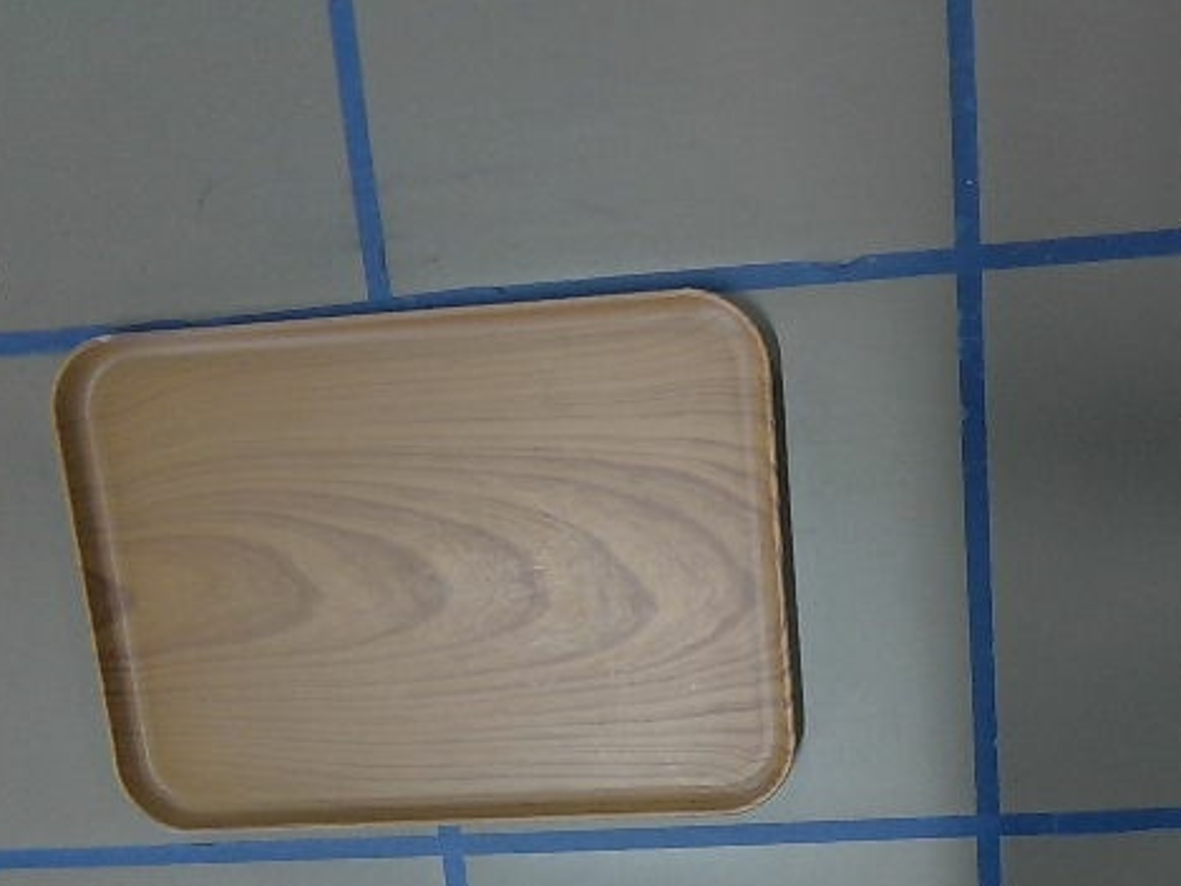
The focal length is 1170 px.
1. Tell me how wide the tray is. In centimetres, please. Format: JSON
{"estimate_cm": 22.7}
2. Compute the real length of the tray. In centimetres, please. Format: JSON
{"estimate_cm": 31.8}
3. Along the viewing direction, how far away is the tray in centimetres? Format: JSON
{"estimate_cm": 51.1}
